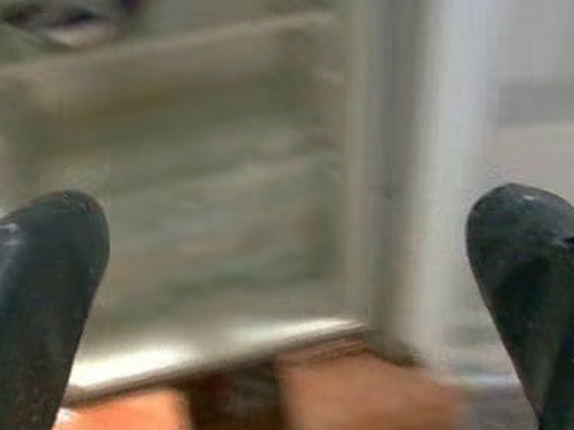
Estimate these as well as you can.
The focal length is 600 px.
The surface at (68, 53) — depth? Reply in plain English.
Answer: The depth at the surface at (68, 53) is 54.9 centimetres.
If I'm looking through this camera, how far away is the surface at (552, 223)? Reply in plain English.
Answer: Measured from the camera, the surface at (552, 223) is 8.4 centimetres away.
Which one's further back, the surface at (200, 285) or the surface at (523, 228)? Reply in plain English.
Answer: Of the surface at (200, 285) and the surface at (523, 228), the one farther from the camera is the surface at (200, 285).
